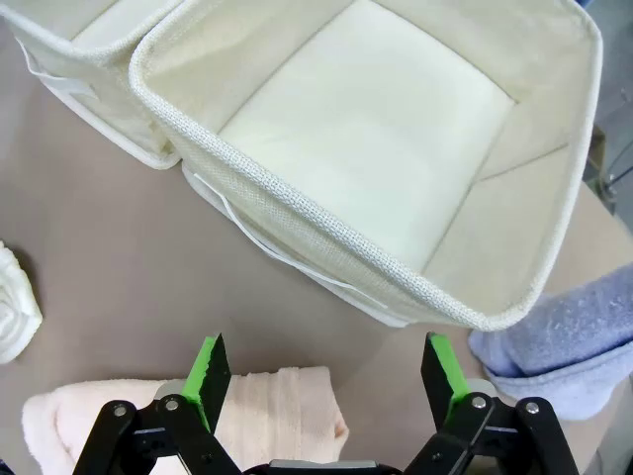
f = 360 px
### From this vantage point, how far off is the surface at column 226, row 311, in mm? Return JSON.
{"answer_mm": 254}

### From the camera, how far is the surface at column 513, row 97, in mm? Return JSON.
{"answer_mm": 317}

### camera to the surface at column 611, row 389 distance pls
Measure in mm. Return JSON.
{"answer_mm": 234}

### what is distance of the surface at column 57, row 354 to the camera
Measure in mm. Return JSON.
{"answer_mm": 228}

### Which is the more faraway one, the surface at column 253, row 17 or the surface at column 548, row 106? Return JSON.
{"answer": "surface at column 548, row 106"}

